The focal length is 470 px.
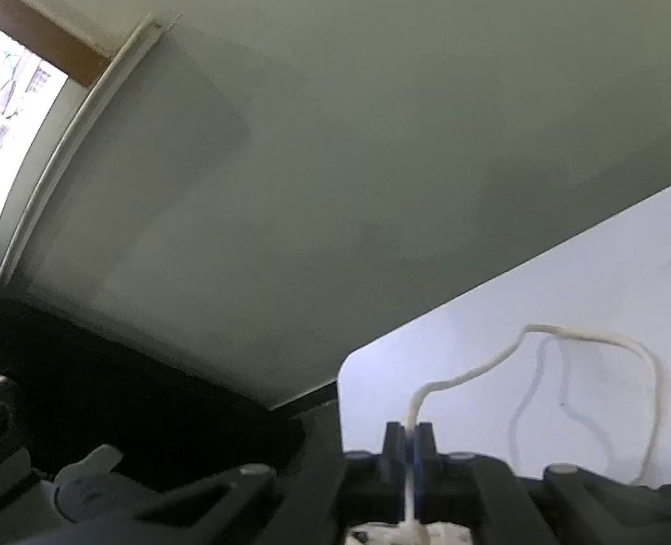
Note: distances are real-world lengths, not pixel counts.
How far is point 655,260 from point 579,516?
0.228 m

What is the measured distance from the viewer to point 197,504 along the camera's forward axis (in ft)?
0.245

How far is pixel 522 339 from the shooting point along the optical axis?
273mm

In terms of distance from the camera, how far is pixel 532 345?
0.266 m

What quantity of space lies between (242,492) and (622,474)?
20.5 centimetres

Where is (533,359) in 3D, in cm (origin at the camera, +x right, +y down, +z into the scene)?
(11.9, 5.1, 26.2)

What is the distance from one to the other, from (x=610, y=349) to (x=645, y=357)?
0.022m

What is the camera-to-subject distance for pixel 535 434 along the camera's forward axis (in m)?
0.236

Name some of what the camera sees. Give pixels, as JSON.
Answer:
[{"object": "white lace", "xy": [571, 333]}]

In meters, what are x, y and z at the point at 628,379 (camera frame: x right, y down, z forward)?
(0.156, 0.054, 0.210)

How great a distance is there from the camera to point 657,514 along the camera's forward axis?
5.6 cm

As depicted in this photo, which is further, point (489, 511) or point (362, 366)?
point (362, 366)

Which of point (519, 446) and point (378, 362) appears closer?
point (519, 446)

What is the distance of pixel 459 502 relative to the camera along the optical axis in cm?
8.2

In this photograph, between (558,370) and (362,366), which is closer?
(558,370)

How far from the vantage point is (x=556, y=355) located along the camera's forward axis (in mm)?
251

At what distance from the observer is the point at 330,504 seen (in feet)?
0.243
